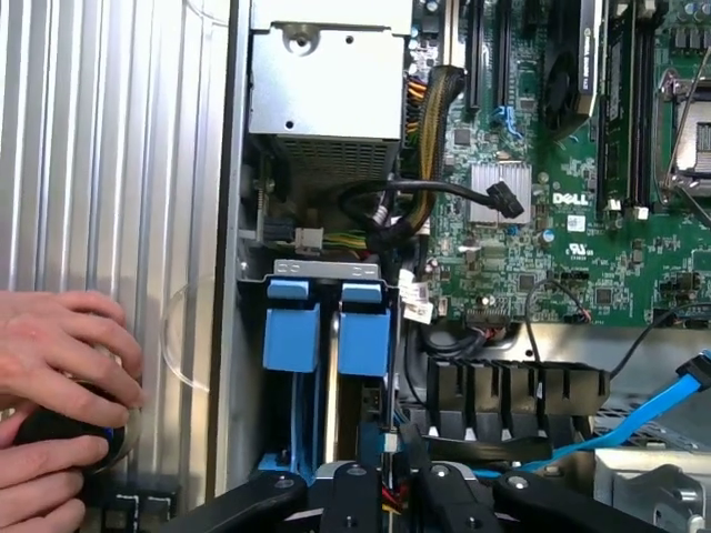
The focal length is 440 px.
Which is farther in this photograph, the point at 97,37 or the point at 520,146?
the point at 97,37

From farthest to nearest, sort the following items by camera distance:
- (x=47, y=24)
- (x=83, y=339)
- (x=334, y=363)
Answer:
(x=47, y=24) > (x=83, y=339) > (x=334, y=363)

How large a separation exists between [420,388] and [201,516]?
0.259 meters

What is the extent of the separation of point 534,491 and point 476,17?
13.10 inches

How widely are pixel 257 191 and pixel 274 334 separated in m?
0.069

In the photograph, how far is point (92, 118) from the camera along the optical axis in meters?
0.353

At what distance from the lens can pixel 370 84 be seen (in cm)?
17.9

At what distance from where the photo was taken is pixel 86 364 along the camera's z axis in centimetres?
28.8

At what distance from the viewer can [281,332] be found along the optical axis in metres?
0.187

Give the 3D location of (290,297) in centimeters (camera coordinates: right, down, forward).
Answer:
(-2.7, 1.1, 18.3)

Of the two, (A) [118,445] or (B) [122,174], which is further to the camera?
(B) [122,174]

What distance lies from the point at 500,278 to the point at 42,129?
38.4cm

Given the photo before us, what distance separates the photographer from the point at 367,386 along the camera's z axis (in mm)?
192

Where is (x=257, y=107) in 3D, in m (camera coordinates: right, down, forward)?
(-0.040, -0.068, 0.179)

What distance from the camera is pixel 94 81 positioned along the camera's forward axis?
35.4 cm

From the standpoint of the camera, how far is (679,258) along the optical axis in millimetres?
327

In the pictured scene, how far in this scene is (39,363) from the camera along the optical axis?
27.8cm

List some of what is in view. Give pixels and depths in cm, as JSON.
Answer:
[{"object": "power supply", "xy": [324, 90], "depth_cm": 17.9}, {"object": "disk", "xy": [366, 331], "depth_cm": 18.7}, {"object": "ribbed metal panel", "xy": [123, 167], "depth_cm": 35.3}]
